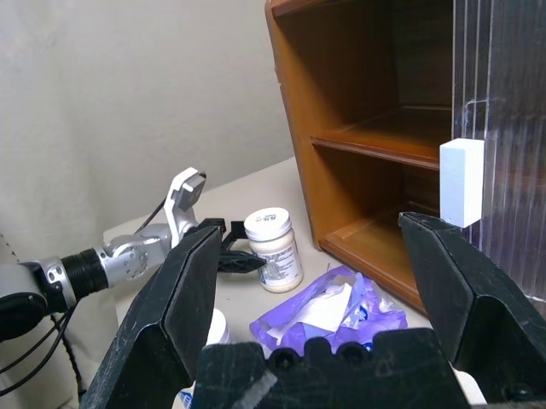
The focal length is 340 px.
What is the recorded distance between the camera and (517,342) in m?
0.062

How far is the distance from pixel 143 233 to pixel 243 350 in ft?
1.266

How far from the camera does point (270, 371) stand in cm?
6.1

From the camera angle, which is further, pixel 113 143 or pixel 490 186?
pixel 113 143

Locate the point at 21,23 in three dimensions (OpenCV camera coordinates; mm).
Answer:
(-453, -331, 609)

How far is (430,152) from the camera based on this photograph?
10.41 inches

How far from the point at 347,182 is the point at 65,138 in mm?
596

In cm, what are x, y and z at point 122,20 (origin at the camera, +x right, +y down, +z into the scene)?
(-29.7, -37.1, 67.3)

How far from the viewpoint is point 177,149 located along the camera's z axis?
0.807 meters

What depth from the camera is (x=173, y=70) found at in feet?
2.450

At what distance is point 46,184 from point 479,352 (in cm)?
81.5

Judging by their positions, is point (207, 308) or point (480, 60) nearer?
point (207, 308)

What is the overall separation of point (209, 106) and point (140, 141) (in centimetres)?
18.2

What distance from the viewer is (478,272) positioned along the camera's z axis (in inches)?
2.87

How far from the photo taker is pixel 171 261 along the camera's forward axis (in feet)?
0.280

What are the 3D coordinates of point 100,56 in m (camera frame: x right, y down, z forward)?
(-0.344, -0.300, 0.677)

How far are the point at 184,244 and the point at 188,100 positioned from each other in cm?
75.3

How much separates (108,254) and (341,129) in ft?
1.002

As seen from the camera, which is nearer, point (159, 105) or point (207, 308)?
point (207, 308)

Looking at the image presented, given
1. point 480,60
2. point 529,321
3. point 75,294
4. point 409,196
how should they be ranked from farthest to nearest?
1. point 409,196
2. point 75,294
3. point 480,60
4. point 529,321

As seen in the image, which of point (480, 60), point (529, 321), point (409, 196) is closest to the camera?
point (529, 321)

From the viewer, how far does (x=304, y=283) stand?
1.306 ft

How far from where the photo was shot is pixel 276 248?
372mm
